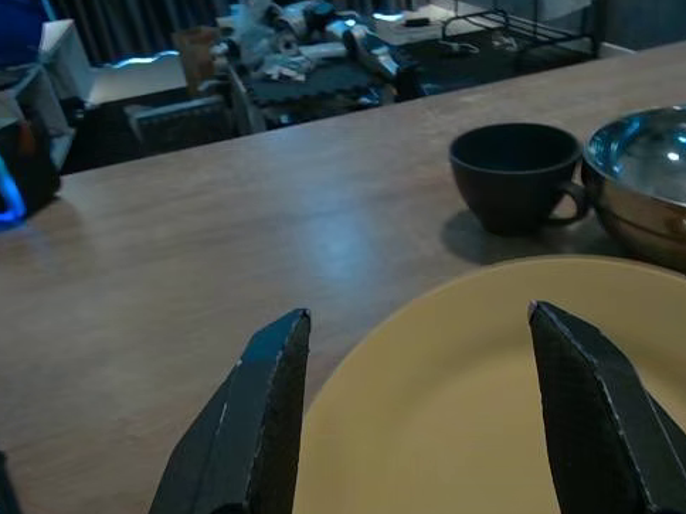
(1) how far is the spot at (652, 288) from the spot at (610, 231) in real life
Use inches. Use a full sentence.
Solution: A string stretched from the spot at (610, 231) to the spot at (652, 288) would measure 3.5 inches.
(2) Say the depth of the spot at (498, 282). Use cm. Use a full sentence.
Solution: Along the camera's viewing axis, the spot at (498, 282) is 28.8 centimeters out.
